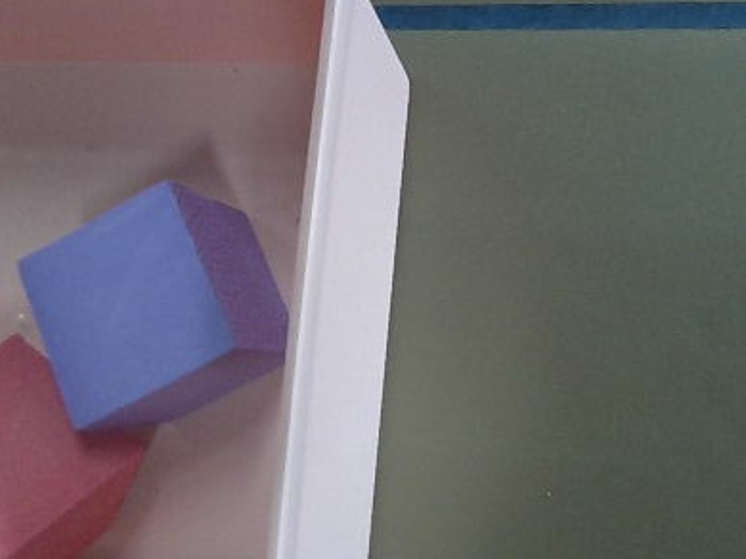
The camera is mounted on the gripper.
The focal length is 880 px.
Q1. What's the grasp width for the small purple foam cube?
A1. 8.1 centimetres

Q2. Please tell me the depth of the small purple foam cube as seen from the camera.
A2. 28.4 centimetres

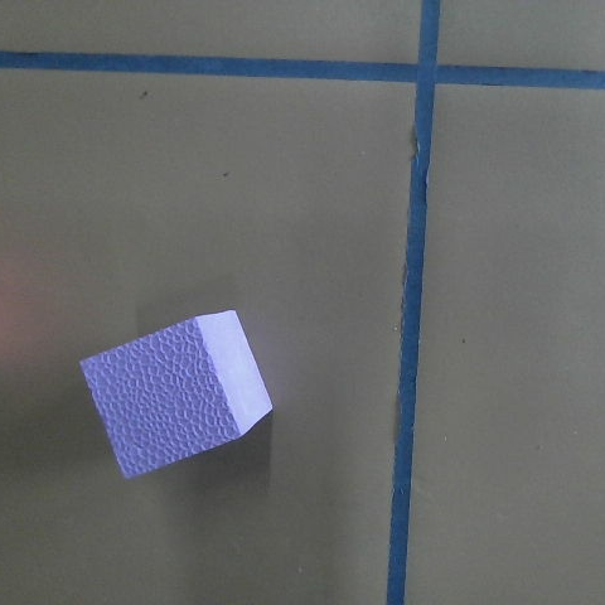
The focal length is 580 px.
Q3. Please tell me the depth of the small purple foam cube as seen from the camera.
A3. 27.7 centimetres

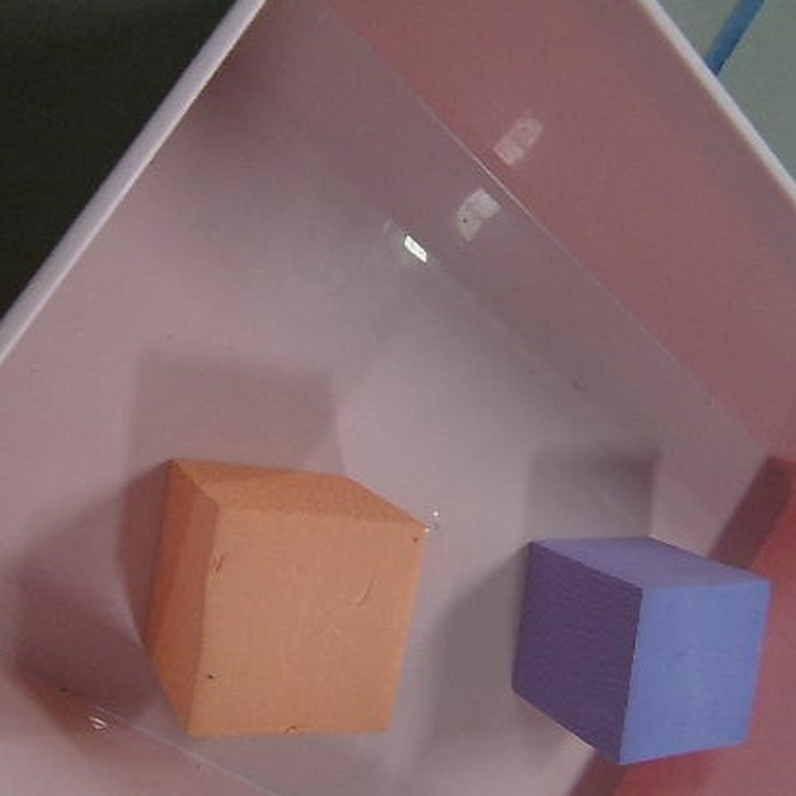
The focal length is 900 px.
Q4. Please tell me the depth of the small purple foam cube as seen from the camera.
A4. 29.2 centimetres

